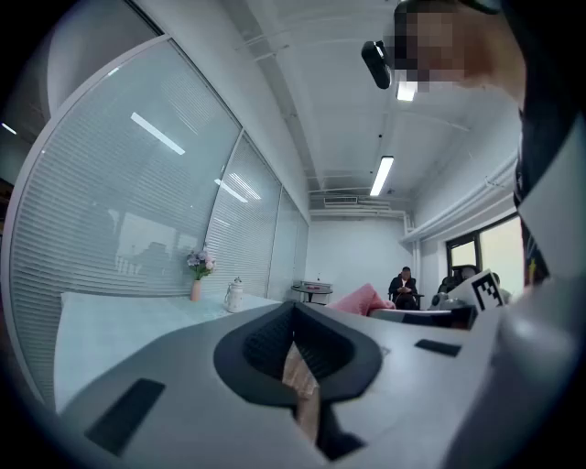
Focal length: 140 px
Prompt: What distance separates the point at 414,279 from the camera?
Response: 2334mm

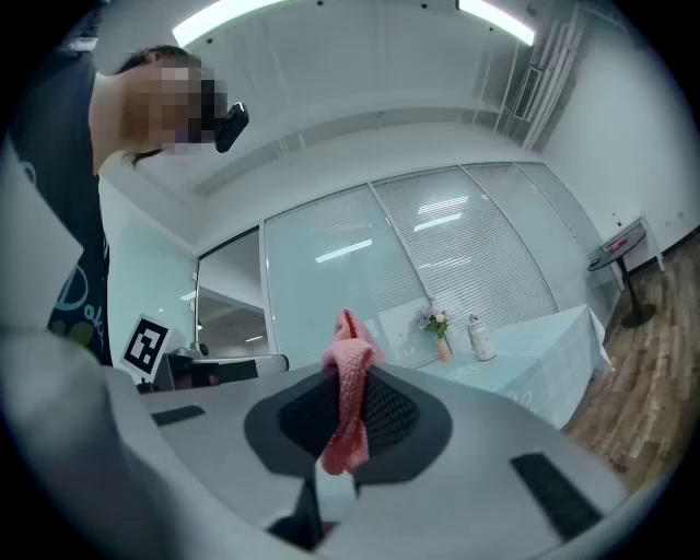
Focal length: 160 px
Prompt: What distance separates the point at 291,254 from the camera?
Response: 1278mm

